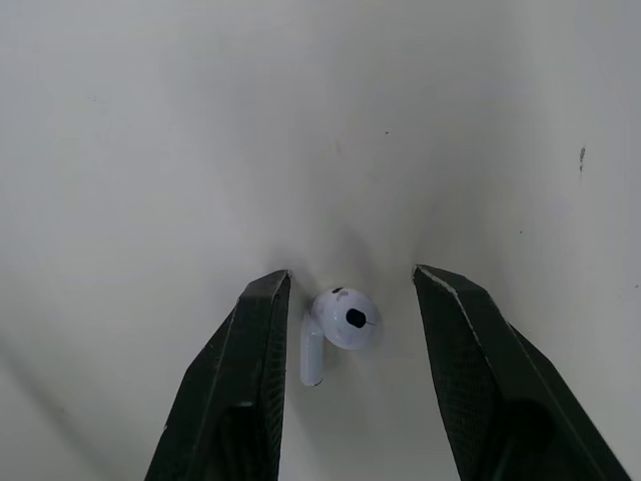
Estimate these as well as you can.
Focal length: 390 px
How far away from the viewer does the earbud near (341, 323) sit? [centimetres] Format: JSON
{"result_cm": 9.8}

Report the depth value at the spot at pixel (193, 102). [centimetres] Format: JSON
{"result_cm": 8.7}

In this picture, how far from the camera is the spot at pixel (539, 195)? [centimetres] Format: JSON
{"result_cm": 9.7}

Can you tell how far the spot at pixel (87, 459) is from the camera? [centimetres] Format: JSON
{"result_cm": 11.2}

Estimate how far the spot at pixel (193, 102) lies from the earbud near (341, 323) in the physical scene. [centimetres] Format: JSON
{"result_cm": 6.3}

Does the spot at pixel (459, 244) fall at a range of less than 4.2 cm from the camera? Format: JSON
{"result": false}

